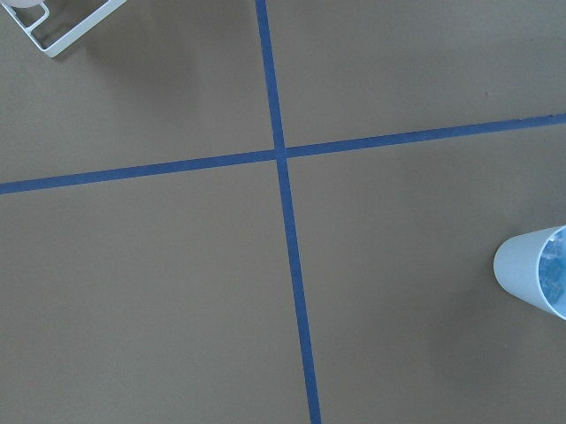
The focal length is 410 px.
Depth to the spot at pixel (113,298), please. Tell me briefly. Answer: Around 38.3 centimeters.
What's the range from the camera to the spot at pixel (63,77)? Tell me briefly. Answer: Somewhere near 39.1 centimeters.
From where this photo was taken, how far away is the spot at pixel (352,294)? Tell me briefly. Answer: About 38.7 centimeters from the camera.
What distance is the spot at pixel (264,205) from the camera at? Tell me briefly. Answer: About 38.9 centimeters from the camera.
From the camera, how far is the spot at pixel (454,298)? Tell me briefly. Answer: 38.8 centimeters from the camera.
